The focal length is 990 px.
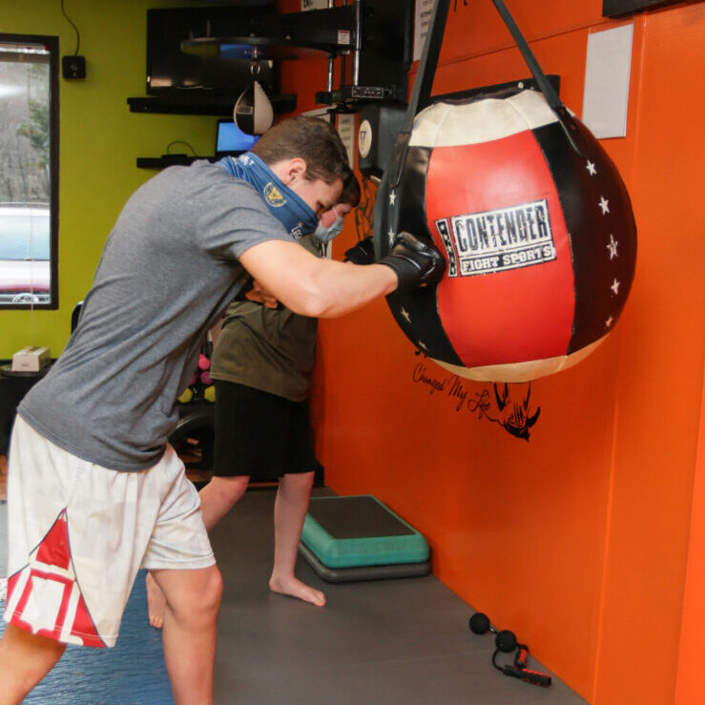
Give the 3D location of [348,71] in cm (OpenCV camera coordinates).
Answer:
(-2, -126, 445)

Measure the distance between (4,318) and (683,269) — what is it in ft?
14.6

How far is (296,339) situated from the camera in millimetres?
3359

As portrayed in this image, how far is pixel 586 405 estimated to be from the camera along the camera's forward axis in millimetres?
2729

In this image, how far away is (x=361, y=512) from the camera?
3.93m

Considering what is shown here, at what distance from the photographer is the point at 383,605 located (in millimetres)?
3364

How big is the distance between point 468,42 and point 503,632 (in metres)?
1.89

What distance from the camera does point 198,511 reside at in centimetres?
224

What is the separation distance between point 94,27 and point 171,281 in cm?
434

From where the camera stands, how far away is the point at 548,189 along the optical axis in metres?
1.83

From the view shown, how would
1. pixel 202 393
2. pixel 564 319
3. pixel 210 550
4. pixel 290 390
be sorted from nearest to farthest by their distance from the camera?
1. pixel 564 319
2. pixel 210 550
3. pixel 290 390
4. pixel 202 393

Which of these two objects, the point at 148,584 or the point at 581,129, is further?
the point at 148,584

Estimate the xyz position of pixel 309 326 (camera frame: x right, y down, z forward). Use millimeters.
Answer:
(-149, -89, 3434)

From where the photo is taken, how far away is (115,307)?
6.49 ft

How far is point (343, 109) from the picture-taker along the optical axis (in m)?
4.30

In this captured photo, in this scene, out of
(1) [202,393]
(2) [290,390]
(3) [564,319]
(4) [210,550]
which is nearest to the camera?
(3) [564,319]

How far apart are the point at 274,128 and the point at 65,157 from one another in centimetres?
394

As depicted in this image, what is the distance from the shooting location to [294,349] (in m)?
3.32

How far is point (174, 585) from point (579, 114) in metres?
1.66

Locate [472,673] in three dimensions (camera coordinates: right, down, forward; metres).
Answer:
(0.35, 0.93, 2.88)

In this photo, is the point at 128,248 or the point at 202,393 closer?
the point at 128,248

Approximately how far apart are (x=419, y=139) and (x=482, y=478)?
1.61 metres

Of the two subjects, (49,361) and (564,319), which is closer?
(564,319)
